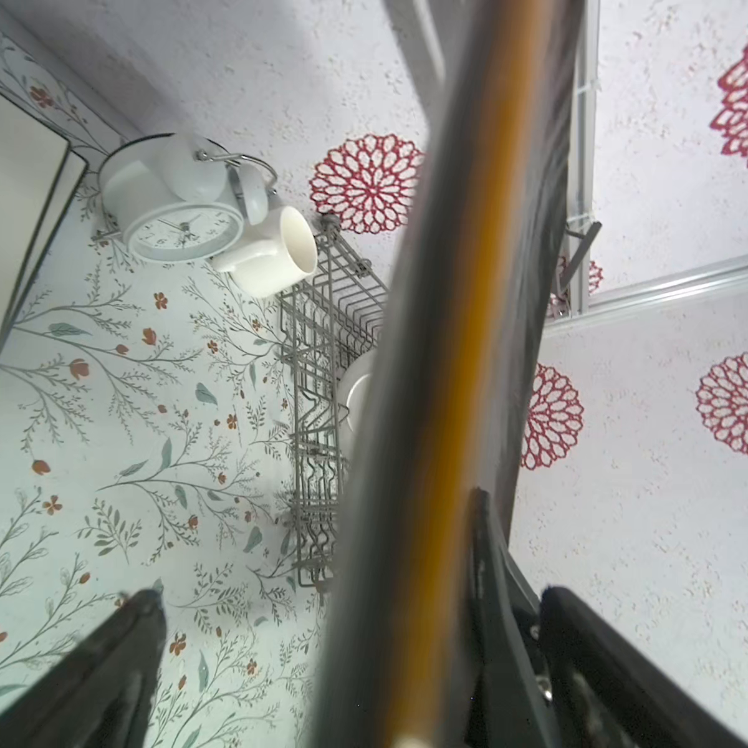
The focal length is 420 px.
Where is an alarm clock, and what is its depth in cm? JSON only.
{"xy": [182, 196], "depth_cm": 30.6}
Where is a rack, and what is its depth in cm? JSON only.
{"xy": [332, 310], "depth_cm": 64.4}
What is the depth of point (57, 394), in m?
0.299
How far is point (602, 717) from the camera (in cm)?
6.8
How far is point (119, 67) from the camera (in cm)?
38.8
